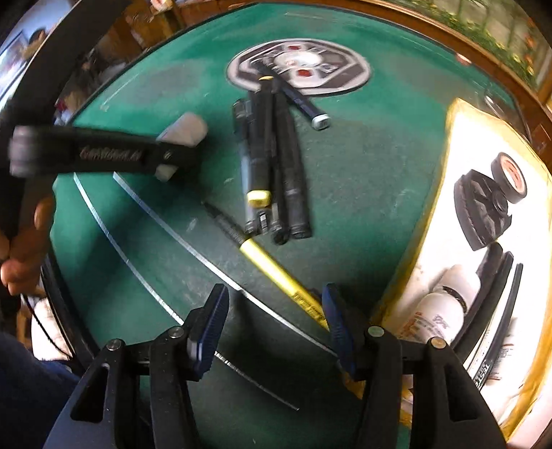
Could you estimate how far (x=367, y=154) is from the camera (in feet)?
0.55

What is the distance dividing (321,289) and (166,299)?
107 mm

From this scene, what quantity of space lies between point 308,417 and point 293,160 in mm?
178

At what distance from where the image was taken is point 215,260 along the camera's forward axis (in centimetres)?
14.6

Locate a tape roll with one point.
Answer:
[509,175]

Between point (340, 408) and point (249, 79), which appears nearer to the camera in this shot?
point (340, 408)

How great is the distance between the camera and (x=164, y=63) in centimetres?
29.7

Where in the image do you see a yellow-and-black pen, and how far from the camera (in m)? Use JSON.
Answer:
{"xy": [276, 272], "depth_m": 0.133}

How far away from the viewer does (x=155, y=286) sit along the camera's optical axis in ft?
0.47

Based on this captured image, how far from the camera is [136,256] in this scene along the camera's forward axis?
15.2 centimetres

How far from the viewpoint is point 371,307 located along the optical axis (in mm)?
125

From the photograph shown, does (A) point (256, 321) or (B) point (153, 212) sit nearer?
(A) point (256, 321)

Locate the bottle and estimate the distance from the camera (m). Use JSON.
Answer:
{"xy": [184, 130], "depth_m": 0.159}

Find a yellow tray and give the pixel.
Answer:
[467,131]

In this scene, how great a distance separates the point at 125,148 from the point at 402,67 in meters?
0.37

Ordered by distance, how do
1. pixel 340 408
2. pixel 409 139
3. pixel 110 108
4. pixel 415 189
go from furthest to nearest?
pixel 110 108 > pixel 409 139 > pixel 415 189 > pixel 340 408

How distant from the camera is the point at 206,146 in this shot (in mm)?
187

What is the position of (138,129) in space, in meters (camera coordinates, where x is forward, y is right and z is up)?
(0.216, -0.170, 0.118)

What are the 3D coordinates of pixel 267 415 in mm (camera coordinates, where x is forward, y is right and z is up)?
(103, -6, -123)

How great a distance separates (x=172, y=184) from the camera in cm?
17.4

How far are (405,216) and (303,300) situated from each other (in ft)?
0.32
